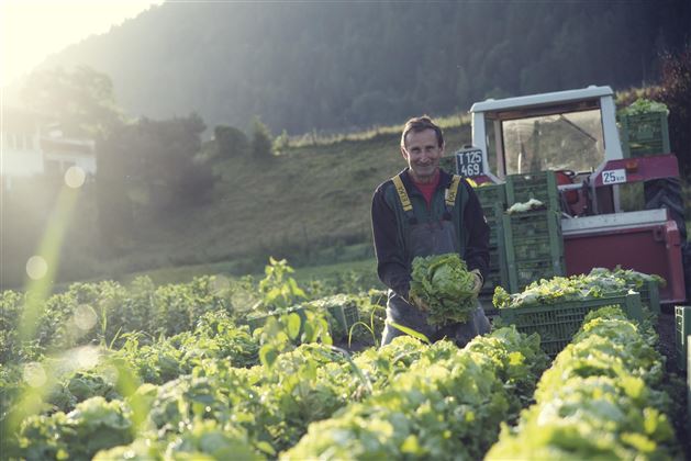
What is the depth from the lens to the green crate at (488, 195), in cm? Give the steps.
Opposite edges: (477, 196), (506, 196)
True size across the line of sight: about 30.3 cm
Size in the image = 506 - 477 = 29 px
Focal length: about 920 px
Distance from the camera = focal length * true size / size in the image = 920 * 30.3 / 29 = 961.2 cm
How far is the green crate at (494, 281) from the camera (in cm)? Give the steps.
Opposite edges: (481, 287), (508, 287)
True size across the line of sight: about 28.1 cm
Size in the image = 508 - 481 = 27 px
Distance from the camera = focal length * true size / size in the image = 920 * 28.1 / 27 = 957.5 cm
